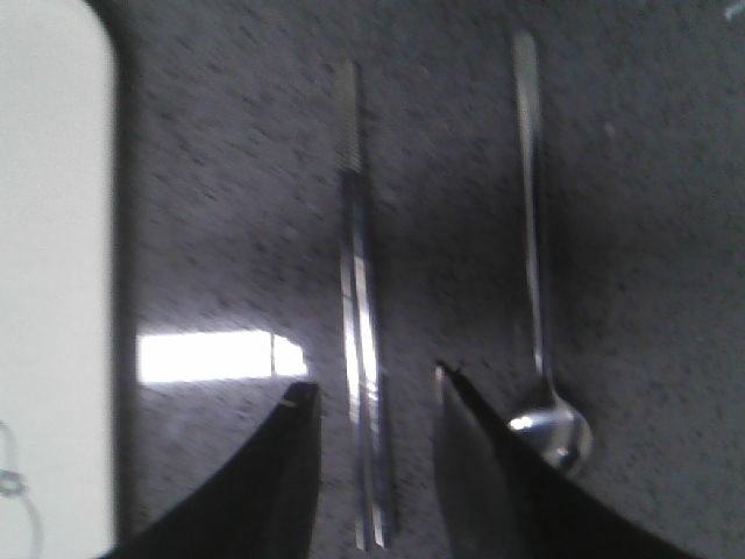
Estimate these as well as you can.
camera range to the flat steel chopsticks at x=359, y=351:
21.3 centimetres
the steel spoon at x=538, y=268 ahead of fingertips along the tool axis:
10.3 centimetres
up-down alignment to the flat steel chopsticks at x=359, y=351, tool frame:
down 3.3 centimetres
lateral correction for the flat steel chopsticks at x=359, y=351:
left 0.7 centimetres
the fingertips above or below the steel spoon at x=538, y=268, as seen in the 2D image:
below
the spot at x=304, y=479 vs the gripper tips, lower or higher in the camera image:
lower
